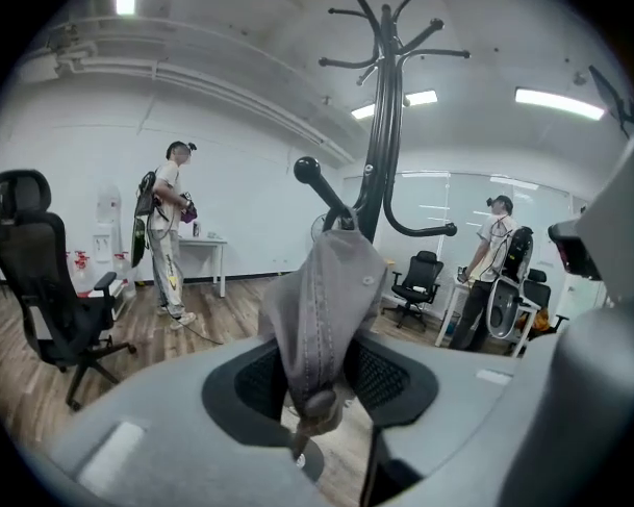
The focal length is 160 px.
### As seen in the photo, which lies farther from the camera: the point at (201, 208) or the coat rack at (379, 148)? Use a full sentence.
Between the point at (201, 208) and the coat rack at (379, 148), the more distant from the lens is the point at (201, 208).

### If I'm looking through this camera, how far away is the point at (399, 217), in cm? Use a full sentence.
The z-distance from the camera to the point at (399, 217) is 273.9 centimeters.

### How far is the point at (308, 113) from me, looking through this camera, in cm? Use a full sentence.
The depth of the point at (308, 113) is 248.4 centimeters.

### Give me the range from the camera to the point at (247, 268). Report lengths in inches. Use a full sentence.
From where the picture was taken, the point at (247, 268) is about 106.2 inches away.

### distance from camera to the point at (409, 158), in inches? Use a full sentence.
Measured from the camera, the point at (409, 158) is 101.3 inches away.

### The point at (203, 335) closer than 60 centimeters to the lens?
no

